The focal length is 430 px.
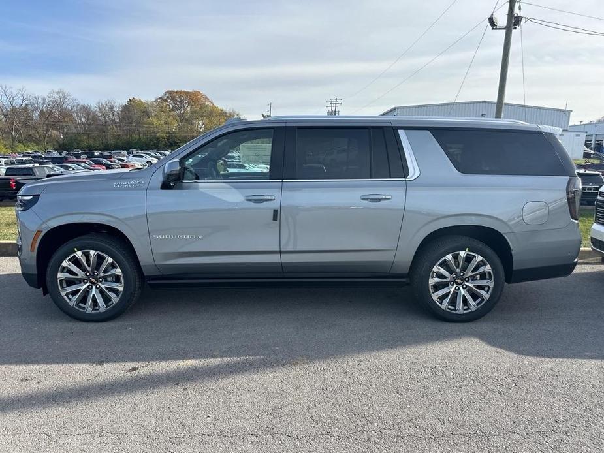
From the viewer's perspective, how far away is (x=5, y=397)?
297 centimetres

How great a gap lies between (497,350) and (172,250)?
3.10 m

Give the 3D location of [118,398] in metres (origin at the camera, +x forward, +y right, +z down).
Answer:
(2.98, -1.28, 1.20)

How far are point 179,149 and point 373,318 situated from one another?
2579 millimetres

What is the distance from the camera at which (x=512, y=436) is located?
2.57 meters

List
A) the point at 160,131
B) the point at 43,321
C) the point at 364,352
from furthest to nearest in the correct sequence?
the point at 160,131 > the point at 43,321 > the point at 364,352

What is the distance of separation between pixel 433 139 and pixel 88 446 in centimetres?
377

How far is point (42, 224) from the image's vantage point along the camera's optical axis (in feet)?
13.4

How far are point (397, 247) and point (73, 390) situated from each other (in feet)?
9.78

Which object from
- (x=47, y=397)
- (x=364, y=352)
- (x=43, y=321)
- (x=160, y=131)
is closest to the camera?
(x=47, y=397)

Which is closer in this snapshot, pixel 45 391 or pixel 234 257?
pixel 45 391

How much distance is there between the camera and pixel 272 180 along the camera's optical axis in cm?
413

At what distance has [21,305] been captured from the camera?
4.73 m

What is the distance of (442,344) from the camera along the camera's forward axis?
381 centimetres

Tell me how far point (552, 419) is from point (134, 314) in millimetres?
3799

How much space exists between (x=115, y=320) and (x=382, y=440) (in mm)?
2967

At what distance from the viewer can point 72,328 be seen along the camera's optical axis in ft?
13.6

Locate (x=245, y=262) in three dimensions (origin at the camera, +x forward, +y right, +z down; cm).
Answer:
(418, -56, 35)

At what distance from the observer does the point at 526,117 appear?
4572cm

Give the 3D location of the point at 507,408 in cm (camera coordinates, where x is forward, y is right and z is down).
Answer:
(285, 137, 122)

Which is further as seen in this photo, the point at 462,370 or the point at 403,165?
the point at 403,165

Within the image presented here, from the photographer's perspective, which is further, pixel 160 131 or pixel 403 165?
pixel 160 131

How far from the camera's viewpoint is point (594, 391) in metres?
3.07
